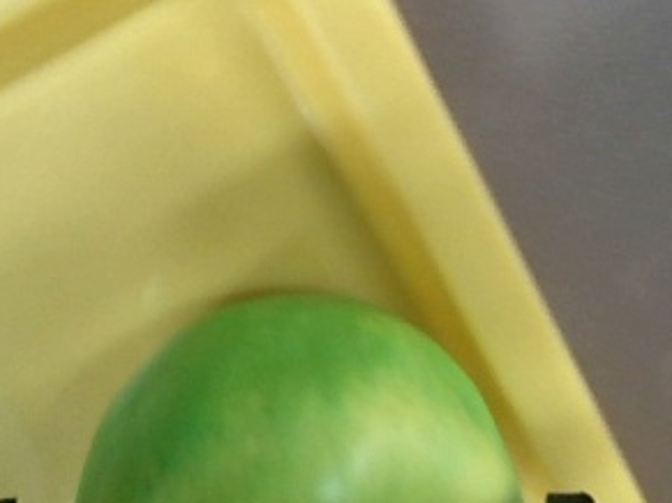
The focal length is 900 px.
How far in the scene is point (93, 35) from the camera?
0.17 meters

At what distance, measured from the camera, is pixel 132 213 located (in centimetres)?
18.3

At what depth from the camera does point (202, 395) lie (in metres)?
0.15

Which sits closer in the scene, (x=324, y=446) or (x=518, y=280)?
(x=324, y=446)

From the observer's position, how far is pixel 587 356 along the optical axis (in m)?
0.20

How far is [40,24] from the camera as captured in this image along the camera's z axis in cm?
14.9

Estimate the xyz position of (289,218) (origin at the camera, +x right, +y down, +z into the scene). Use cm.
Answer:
(-0.9, -0.7, 18.4)

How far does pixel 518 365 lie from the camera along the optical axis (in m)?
0.17

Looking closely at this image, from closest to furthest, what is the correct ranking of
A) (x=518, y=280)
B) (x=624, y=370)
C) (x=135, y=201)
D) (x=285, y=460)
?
1. (x=285, y=460)
2. (x=518, y=280)
3. (x=135, y=201)
4. (x=624, y=370)

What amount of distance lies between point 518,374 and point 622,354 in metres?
0.05

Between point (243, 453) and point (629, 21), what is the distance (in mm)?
111

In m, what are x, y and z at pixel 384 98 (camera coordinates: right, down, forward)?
(0.008, -0.026, 0.147)

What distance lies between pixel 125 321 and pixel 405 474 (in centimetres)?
7.9

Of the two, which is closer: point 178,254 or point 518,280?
point 518,280

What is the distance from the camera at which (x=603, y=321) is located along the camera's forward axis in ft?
0.66

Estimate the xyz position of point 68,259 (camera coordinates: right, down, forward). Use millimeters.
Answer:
(-56, 2, 186)

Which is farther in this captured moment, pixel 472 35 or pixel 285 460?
pixel 472 35

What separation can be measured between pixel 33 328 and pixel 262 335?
0.07 meters

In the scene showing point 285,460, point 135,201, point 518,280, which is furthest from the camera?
point 135,201

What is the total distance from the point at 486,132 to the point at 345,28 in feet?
0.16

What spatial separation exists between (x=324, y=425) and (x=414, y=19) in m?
0.08

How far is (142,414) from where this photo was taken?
5.98 inches

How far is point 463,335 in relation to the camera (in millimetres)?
172
